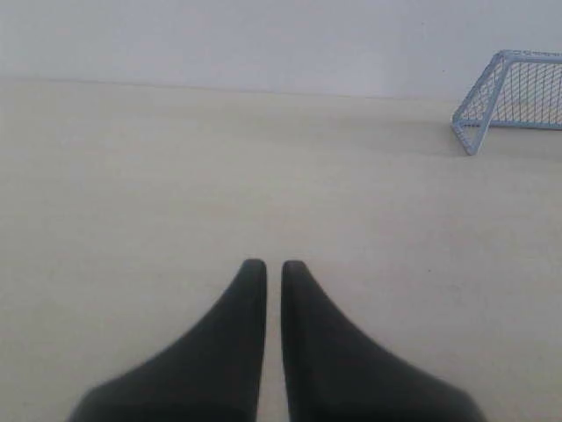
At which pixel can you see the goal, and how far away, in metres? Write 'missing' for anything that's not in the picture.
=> (x=512, y=98), 0.586 m
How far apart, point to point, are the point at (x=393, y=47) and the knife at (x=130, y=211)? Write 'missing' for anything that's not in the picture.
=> missing
